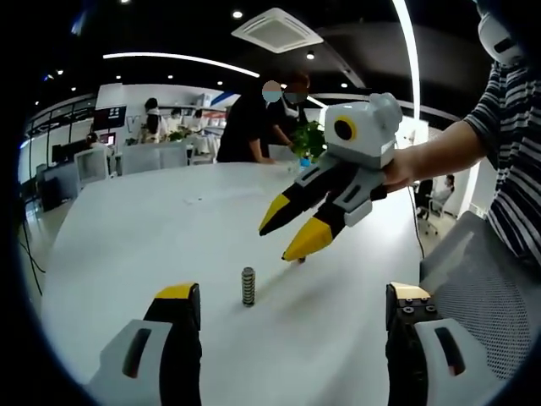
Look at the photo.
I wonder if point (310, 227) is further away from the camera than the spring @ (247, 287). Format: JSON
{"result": false}

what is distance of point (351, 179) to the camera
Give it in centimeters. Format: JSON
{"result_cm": 19.2}

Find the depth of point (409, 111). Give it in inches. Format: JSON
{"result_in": 124.3}

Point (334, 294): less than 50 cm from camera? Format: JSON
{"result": true}

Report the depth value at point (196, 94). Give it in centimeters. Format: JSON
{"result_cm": 374.0}

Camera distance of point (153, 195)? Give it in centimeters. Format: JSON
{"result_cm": 47.0}

